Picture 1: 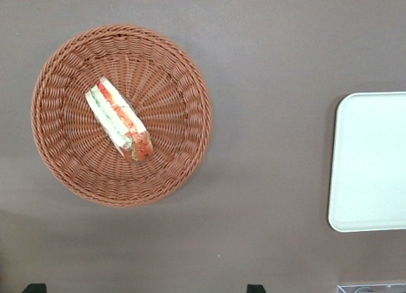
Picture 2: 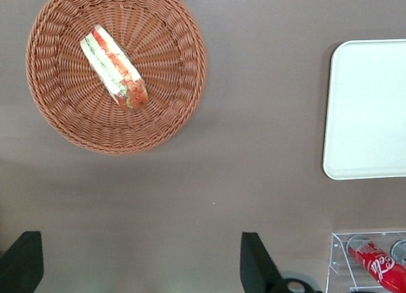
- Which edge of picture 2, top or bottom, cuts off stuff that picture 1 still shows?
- top
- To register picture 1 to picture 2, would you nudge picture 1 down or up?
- up
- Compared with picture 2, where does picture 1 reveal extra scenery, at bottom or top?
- top
